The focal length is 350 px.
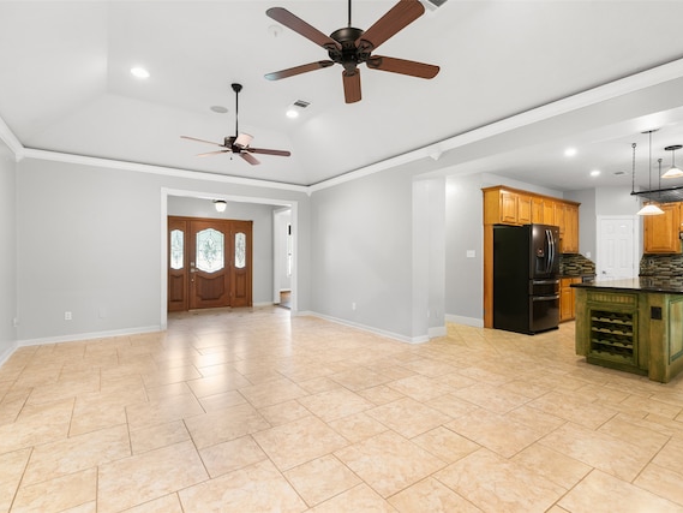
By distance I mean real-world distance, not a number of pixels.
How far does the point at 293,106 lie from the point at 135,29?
80.6 inches

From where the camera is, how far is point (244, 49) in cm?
359

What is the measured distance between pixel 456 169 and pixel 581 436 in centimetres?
336

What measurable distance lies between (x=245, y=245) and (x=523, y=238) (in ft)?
21.5

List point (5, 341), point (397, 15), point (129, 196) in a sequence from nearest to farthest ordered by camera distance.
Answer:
point (397, 15), point (5, 341), point (129, 196)

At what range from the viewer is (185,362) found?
172 inches

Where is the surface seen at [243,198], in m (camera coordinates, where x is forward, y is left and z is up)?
(7.02, 1.95, 1.14)

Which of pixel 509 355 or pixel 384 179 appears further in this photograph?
pixel 384 179

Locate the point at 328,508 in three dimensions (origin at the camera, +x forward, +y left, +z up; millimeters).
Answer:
(1804, 65, -1298)

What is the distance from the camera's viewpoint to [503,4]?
2.74m

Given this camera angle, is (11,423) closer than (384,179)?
Yes

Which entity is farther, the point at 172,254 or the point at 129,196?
the point at 172,254

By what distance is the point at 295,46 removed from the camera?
3.50 m

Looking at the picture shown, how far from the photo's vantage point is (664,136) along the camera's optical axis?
4.48 metres

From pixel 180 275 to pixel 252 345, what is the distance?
4.18 metres

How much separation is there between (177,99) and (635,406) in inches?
242

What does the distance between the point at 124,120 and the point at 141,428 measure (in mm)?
4407

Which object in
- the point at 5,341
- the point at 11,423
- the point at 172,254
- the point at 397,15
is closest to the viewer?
the point at 397,15

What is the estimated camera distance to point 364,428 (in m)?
2.65

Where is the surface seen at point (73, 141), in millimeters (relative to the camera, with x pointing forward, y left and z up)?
(5260, 3918, 1690)

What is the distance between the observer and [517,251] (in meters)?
5.86

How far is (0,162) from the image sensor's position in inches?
170

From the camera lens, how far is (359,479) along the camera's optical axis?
2038mm
